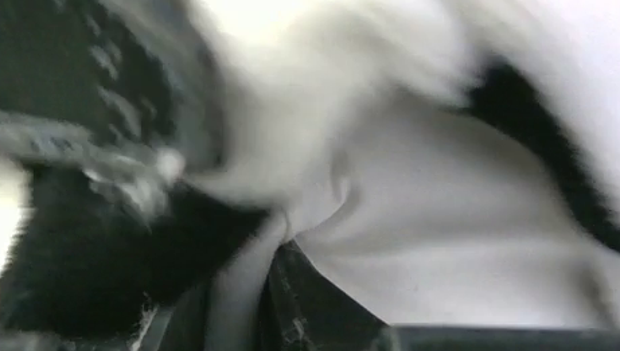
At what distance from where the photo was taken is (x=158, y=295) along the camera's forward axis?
0.284ft

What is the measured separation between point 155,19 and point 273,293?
5.8cm

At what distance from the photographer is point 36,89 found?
61 millimetres

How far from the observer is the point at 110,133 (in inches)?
2.39

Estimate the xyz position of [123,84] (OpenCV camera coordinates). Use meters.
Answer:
(-0.019, -0.009, 0.056)

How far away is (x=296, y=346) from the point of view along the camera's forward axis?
0.07 metres

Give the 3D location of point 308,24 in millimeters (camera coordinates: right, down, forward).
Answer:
(0, -17, 67)

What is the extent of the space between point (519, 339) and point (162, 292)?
2.37 inches

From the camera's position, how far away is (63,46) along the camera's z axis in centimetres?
5.7

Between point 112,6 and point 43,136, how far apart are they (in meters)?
0.02

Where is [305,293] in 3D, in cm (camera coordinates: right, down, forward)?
(-0.1, 1.9, 9.4)

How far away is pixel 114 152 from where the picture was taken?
0.06 meters

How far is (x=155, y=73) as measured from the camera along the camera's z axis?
54 mm

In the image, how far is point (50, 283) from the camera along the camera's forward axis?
7.9 centimetres

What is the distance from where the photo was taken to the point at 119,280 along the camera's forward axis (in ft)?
0.27
